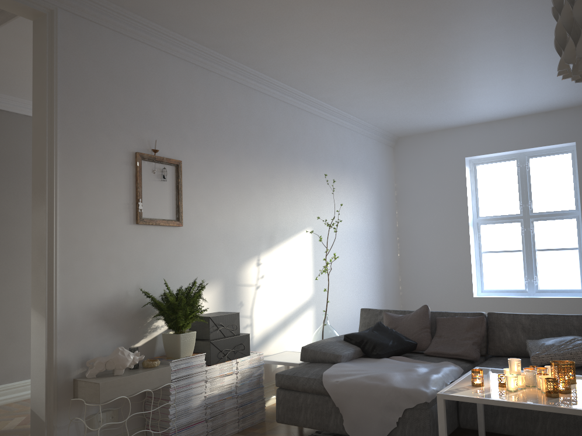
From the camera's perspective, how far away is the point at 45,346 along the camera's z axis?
2.76 meters

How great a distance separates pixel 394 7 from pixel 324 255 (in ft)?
8.50

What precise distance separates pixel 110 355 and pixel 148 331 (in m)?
0.47

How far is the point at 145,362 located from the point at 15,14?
83.2 inches

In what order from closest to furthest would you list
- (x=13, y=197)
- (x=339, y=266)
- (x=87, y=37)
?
(x=87, y=37), (x=13, y=197), (x=339, y=266)

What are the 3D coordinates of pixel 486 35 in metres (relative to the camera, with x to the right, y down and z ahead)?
(1.44, -1.34, 3.82)

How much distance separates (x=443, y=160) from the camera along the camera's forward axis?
655 cm

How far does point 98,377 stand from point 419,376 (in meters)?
1.89

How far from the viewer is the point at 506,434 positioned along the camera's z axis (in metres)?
3.09

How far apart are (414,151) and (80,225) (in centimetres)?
481

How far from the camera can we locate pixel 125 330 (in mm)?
3185

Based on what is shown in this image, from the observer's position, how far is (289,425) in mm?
3689

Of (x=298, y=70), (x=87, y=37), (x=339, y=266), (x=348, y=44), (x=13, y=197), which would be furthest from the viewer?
(x=339, y=266)

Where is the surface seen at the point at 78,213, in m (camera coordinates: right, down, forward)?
(-1.23, -0.03, 2.98)

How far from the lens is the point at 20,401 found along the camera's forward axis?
15.3ft

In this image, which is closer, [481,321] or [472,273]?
[481,321]

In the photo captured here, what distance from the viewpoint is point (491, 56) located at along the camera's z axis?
166 inches

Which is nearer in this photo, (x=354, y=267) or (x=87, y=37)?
(x=87, y=37)

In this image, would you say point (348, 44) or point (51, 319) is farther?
point (348, 44)

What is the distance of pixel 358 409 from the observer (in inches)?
122

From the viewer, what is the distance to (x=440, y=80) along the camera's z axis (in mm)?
4752

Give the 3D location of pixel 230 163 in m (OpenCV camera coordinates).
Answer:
(-0.48, -0.44, 4.14)

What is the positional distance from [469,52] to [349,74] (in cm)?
99
